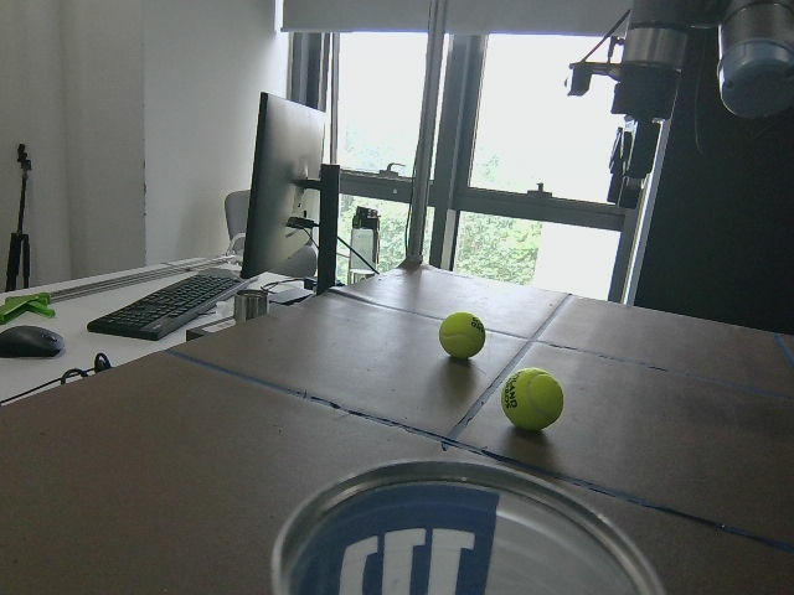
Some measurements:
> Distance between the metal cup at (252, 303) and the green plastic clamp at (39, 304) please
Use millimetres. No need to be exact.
Roughly 495 millimeters
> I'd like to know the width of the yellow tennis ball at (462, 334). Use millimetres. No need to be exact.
Roughly 62 millimeters
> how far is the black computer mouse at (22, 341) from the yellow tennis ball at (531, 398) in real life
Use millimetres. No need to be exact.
Roughly 811 millimeters
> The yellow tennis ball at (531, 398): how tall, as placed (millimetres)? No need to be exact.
Roughly 63 millimeters
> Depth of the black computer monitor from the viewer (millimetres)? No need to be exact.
Roughly 1100 millimeters
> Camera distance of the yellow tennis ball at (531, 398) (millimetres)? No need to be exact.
Roughly 611 millimeters
